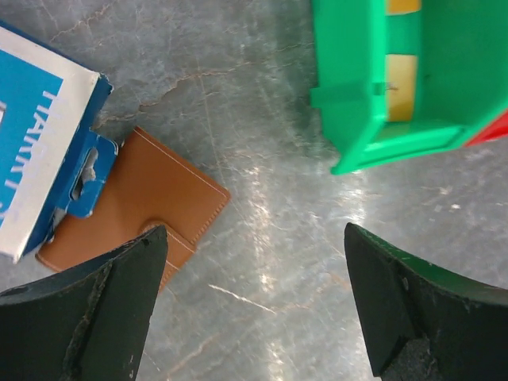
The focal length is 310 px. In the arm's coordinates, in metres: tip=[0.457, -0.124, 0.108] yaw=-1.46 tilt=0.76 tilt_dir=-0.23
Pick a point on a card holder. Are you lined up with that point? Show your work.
Card holder: at (151, 198)
Where the gripper would land, going straight down: (225, 204)
Gap right in the image: about -0.049 m
Gap up in the image: about 0.006 m
Image right, in the arm's axes = (cos(yaw), sin(yaw)) = (cos(-1.46), sin(-1.46)) = (0.111, -0.994)
Image up, in the arm's axes = (-sin(yaw), cos(yaw)) = (0.994, 0.111)
Move = gap right * image right + gap up * image up = -0.049 * (0.111, -0.994) + 0.006 * (0.994, 0.111) = (0.001, 0.049) m
Goal = tip + move = (0.457, -0.124) + (0.001, 0.049) = (0.458, -0.075) m
Length of the move = sqrt(0.001^2 + 0.049^2) = 0.049 m
Lined up (within 0.02 m)? 0.049 >= 0.02, so no
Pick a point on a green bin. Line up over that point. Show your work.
Green bin: at (349, 95)
Where the gripper would land, going straight down: (225, 204)
Gap right in the image: about 0.071 m
Gap up in the image: about 0.072 m
Image right, in the arm's axes = (cos(yaw), sin(yaw)) = (cos(-1.46), sin(-1.46)) = (0.111, -0.994)
Image up, in the arm's axes = (-sin(yaw), cos(yaw)) = (0.994, 0.111)
Move = gap right * image right + gap up * image up = 0.071 * (0.111, -0.994) + 0.072 * (0.994, 0.111) = (0.079, -0.063) m
Goal = tip + move = (0.457, -0.124) + (0.079, -0.063) = (0.536, -0.187) m
Length of the move = sqrt(0.079^2 + (-0.063)^2) = 0.101 m
Lined up to begin with (within 0.02 m)? 0.101 >= 0.02, so no
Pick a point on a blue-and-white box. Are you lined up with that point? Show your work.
Blue-and-white box: at (40, 127)
Where the gripper would land, going straight down: (225, 204)
Gap right in the image: about -0.102 m
Gap up in the image: about 0.052 m
Image right, in the arm's axes = (cos(yaw), sin(yaw)) = (cos(-1.46), sin(-1.46)) = (0.111, -0.994)
Image up, in the arm's axes = (-sin(yaw), cos(yaw)) = (0.994, 0.111)
Move = gap right * image right + gap up * image up = -0.102 * (0.111, -0.994) + 0.052 * (0.994, 0.111) = (0.040, 0.107) m
Goal = tip + move = (0.457, -0.124) + (0.040, 0.107) = (0.497, -0.017) m
Length of the move = sqrt(0.040^2 + 0.107^2) = 0.114 m
Lined up (within 0.02 m)? 0.114 >= 0.02, so no
